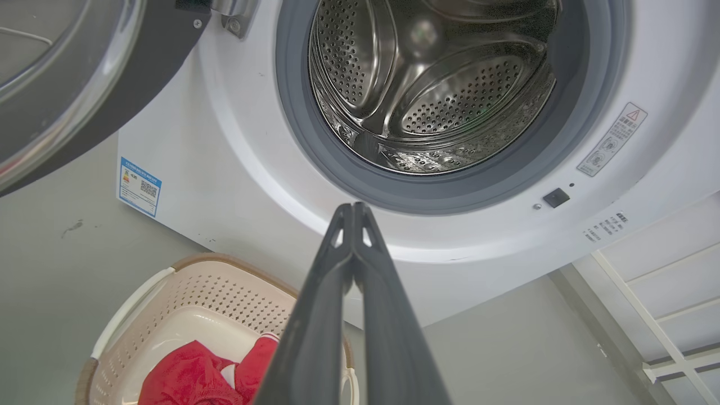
For the point at [602, 27] and the point at [205, 95], whose distance to the camera is larger? Answer in a sentence.
Answer:
Measured from the camera, the farther of the point at [602, 27] and the point at [205, 95] is the point at [205, 95].
Which one is closer up, the point at [658, 49] or the point at [264, 327]? Answer in a sentence.
Answer:
Between the point at [658, 49] and the point at [264, 327], the lens is nearest to the point at [658, 49].
I need the actual distance from the point at [205, 95] to the point at [541, 170], not the on-screen one. Answer in a sentence.
Answer:
A string stretched from the point at [205, 95] to the point at [541, 170] would measure 40.3 cm.
Camera distance of the point at [553, 44]? Use a full sentence.
Answer:
The distance between the camera and the point at [553, 44] comes out to 29.6 cm.
